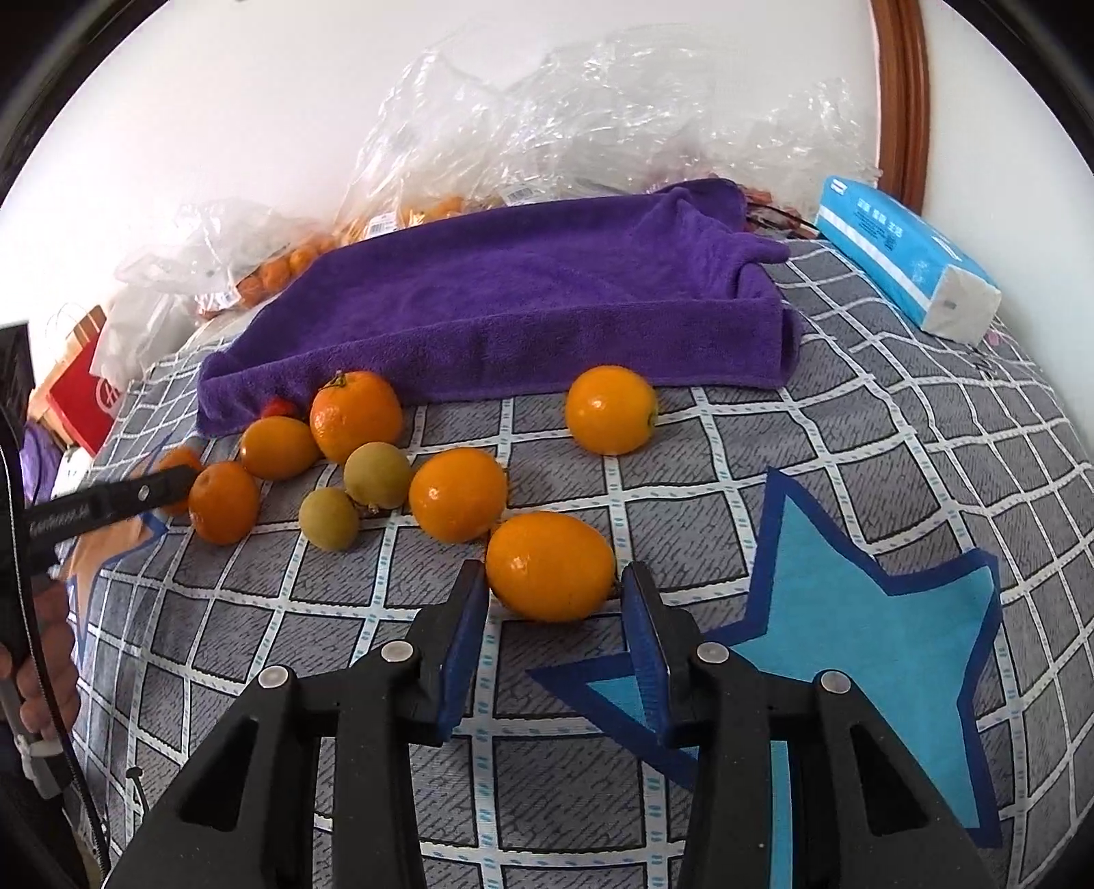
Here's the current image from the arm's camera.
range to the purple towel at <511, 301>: 249 millimeters
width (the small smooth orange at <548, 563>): 34 millimeters
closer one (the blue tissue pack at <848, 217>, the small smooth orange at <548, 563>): the small smooth orange
